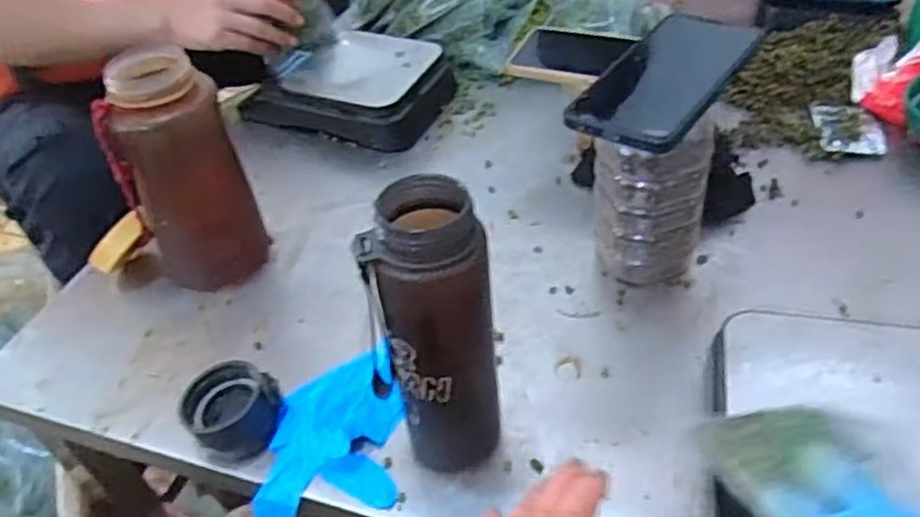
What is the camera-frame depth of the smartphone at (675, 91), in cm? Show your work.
Opposite edges: (564, 123), (762, 32)
Physical size across the view: about 14.9 cm
Apparent size = sqrt((762 - 564)^2 + (123 - 32)^2) = 218 px
Focal length: about 730 px
Depth = focal length * physical size / apparent size = 730 * 14.9 / 218 = 49.9 cm
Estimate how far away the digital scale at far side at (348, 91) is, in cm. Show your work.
Opposite edges: (240, 113), (456, 80)
Physical size across the view: about 24.6 cm
Apparent size = sqrt((456 - 240)^2 + (113 - 80)^2) = 219 px
Depth = focal length * physical size / apparent size = 730 * 24.6 / 219 = 82.0 cm
